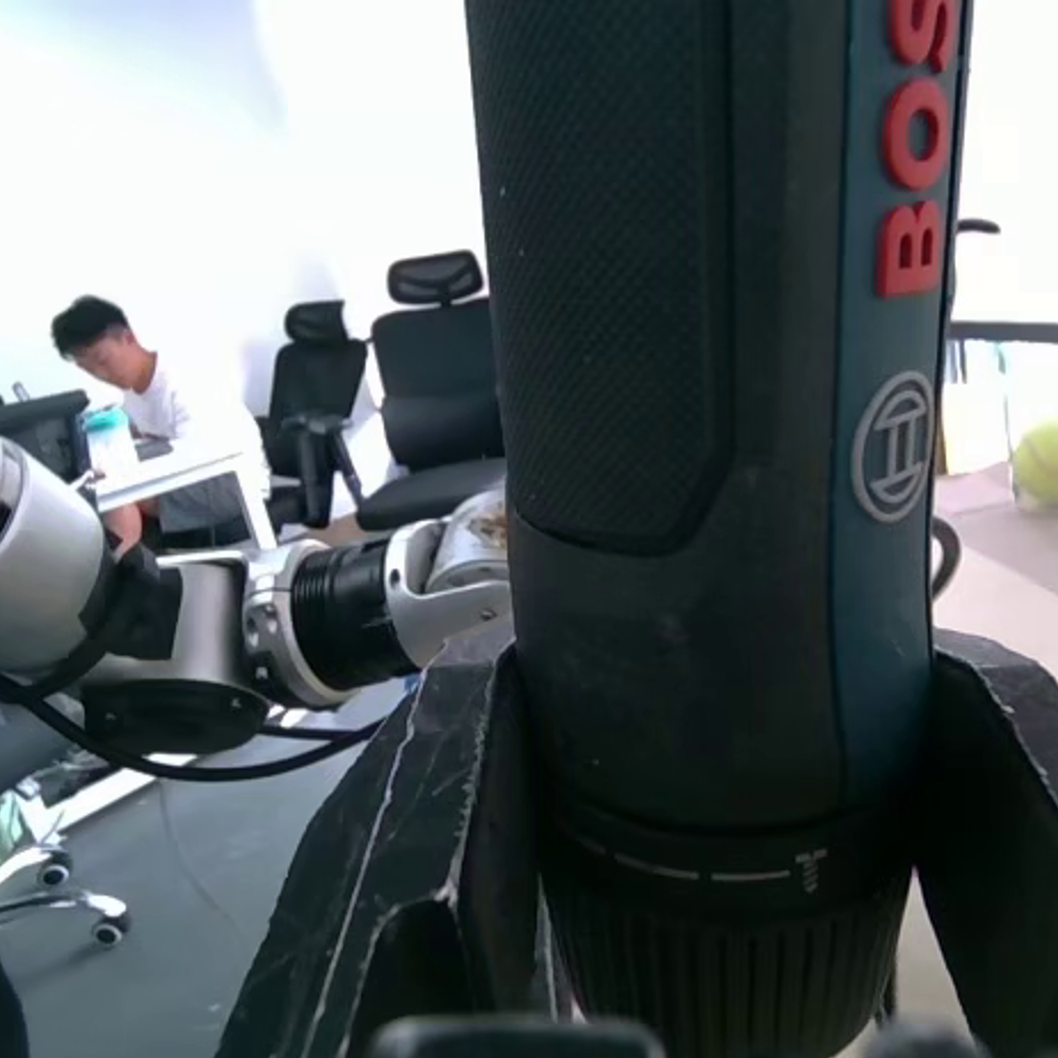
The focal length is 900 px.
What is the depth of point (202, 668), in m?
0.33
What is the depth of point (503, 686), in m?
0.08
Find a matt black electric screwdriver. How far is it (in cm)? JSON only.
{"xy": [723, 177], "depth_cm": 5.7}
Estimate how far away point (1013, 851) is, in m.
0.07
